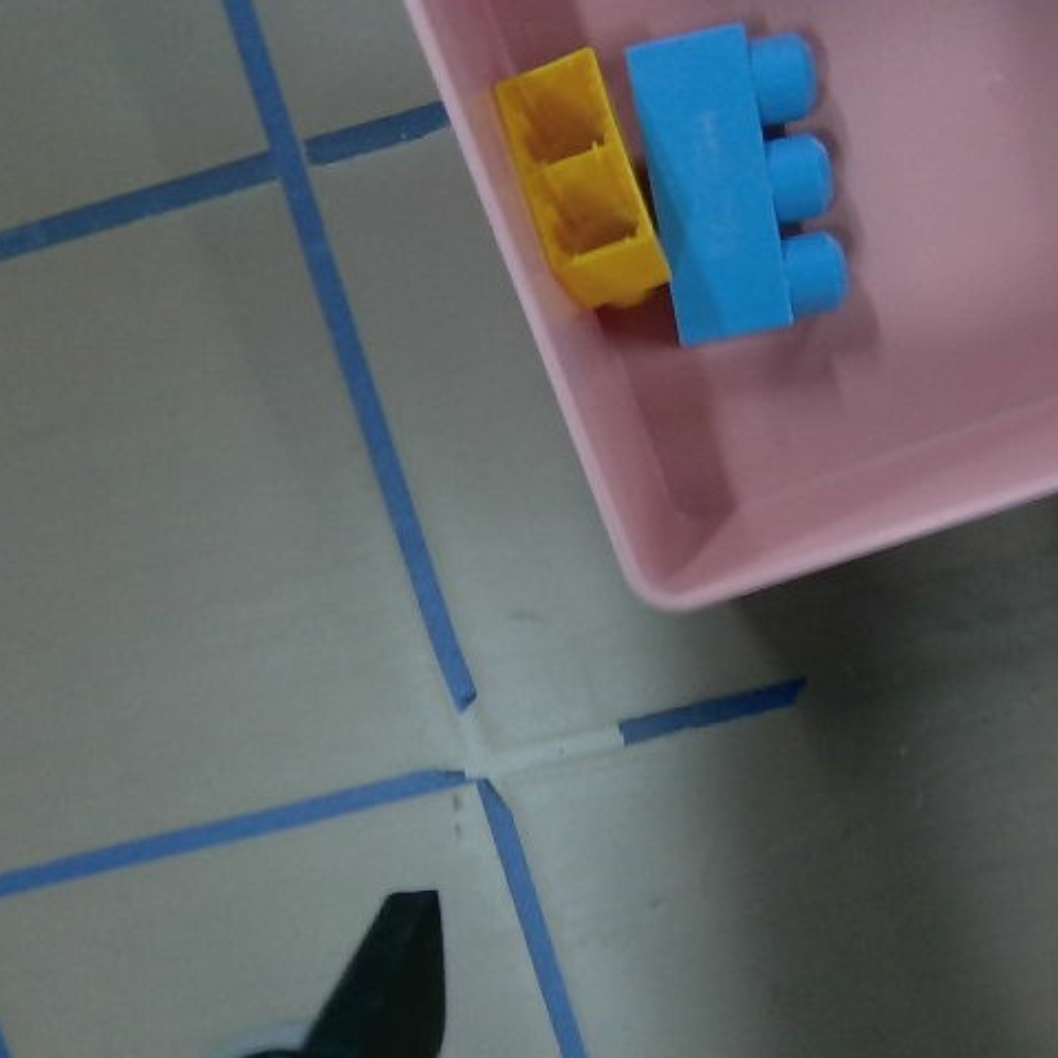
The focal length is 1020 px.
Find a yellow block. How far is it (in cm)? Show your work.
Pixel: (583, 197)
Endpoints: (540, 68), (621, 304)
Apparent size = √((621 - 540)² + (304 - 68)²) = 250 px
Actual size ≈ 7.3 cm
Depth = focal length · actual size / apparent size = 1020 · 7.3 / 250 = 29.8 cm
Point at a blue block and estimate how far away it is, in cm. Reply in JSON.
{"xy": [726, 186], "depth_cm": 32.5}
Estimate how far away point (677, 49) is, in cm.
31.8
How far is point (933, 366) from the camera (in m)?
0.37
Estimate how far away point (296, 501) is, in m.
0.39
